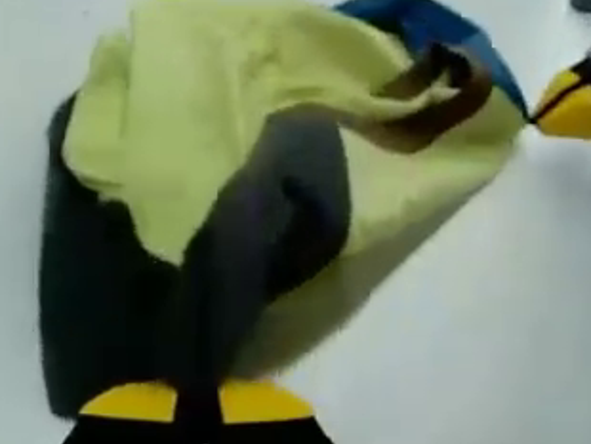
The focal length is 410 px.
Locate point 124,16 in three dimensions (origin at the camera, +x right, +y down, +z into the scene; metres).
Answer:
(-0.152, -0.195, 0.321)

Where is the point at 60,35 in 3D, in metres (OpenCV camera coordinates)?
(-0.204, -0.170, 0.291)

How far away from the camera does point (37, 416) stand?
0.359 feet

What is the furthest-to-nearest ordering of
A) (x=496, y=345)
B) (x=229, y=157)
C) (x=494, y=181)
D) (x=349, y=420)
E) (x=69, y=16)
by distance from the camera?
1. (x=69, y=16)
2. (x=494, y=181)
3. (x=229, y=157)
4. (x=496, y=345)
5. (x=349, y=420)

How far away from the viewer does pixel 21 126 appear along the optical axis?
0.20m

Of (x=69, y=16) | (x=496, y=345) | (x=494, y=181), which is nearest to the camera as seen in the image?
(x=496, y=345)

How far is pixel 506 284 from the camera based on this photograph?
0.17m

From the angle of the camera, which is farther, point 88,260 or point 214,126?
point 214,126

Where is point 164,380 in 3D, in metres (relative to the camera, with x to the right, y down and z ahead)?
(-0.032, 0.041, 0.095)

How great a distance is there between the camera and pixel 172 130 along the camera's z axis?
0.18 meters

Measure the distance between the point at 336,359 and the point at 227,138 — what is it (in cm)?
11.3

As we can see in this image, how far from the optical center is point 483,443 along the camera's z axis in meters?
0.13

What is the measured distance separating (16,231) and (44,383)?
0.08 meters

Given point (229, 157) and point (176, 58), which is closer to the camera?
point (229, 157)

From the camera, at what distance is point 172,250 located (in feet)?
0.48

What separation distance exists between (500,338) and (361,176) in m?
0.09

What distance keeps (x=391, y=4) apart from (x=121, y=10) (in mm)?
253

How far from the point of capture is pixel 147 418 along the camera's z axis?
80mm

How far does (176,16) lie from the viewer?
10.07 inches

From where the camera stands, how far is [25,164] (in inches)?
7.23

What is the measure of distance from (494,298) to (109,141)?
0.19 metres

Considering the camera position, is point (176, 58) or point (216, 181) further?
point (176, 58)

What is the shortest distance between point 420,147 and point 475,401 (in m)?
0.12
